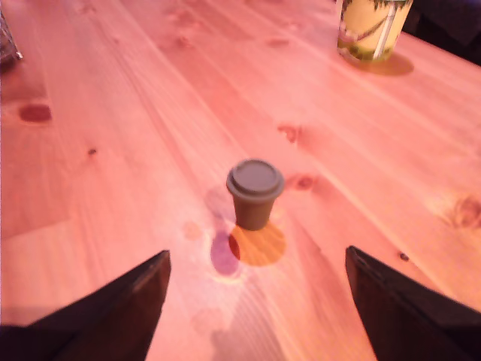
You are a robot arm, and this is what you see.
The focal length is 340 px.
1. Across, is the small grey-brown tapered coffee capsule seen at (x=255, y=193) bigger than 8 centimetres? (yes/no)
No
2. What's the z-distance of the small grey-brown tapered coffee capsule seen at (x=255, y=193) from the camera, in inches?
It's roughly 7.8 inches from the lens.
